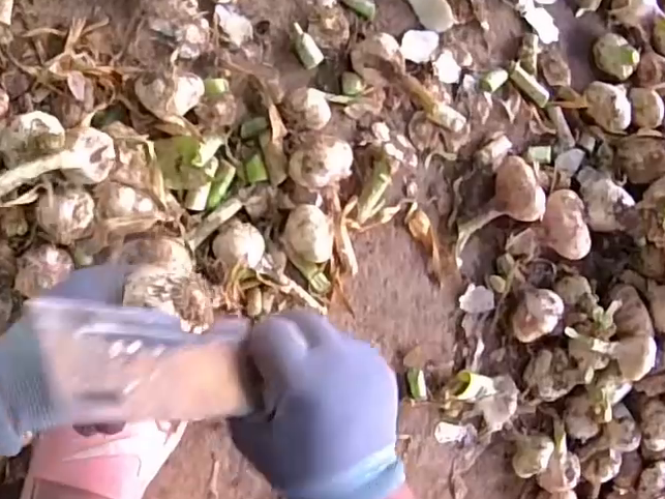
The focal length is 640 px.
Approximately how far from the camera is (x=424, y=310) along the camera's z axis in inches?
23.03

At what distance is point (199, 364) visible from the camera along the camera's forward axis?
0.943 feet

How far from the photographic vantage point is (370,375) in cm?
33.4

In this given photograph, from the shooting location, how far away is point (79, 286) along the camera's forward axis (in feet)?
0.97

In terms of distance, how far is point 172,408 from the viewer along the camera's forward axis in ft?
0.84

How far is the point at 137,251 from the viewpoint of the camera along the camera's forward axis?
0.46 metres

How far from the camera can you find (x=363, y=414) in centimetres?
32.0
